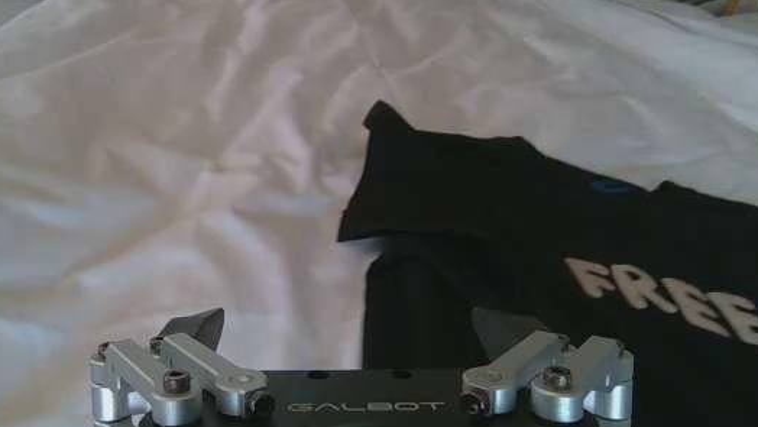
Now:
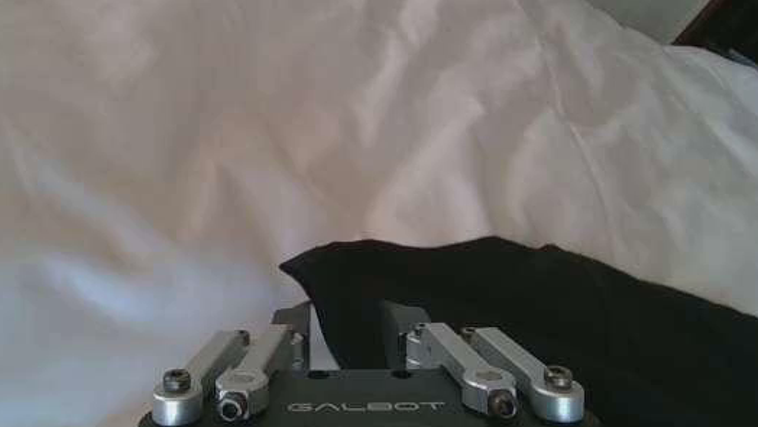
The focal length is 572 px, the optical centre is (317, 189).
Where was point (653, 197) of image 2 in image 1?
[453, 96]
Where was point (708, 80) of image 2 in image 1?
[527, 9]
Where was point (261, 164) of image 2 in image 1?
[135, 145]
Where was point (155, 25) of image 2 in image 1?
[42, 88]
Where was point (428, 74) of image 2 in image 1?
[261, 68]
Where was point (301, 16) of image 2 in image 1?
[152, 58]
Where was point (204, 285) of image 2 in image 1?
[109, 206]
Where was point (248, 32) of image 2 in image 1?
[112, 77]
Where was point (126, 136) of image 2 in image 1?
[39, 145]
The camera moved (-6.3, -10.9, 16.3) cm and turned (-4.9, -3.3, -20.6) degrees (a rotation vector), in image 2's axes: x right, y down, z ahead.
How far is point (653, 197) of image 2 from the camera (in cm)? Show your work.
Same point in image 1: (453, 96)
Lens distortion: small
Corrected for the turn = (453, 96) rotated by (4.9, 3.3, 20.6) degrees = (524, 106)
Disparity in x = 524 - 653 = -129 px
Pixels from centre = 524 - 317 = 207 px
Depth = (focal length · move right - pixels from centre · move ahead) / disparity = (572 · (-6.3) - 207 · 16.3) / (-129) = (-3603.6 - 3374.1) / (-129) = -6977.7 / (-129) = 54.1 cm
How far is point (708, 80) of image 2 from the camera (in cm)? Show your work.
Same point in image 1: (527, 9)
Lens distortion: small
Corrected for the turn = (527, 9) rotated by (4.9, 3.3, 20.6) degrees = (633, 46)
Disparity in x = 633 - 708 = -75 px
Pixels from centre = 633 - 317 = 316 px
Depth = (focal length · move right - pixels from centre · move ahead) / disparity = (572 · (-6.3) - 316 · 16.3) / (-75) = (-3603.6 - 5150.8) / (-75) = -8754.4 / (-75) = 116.7 cm
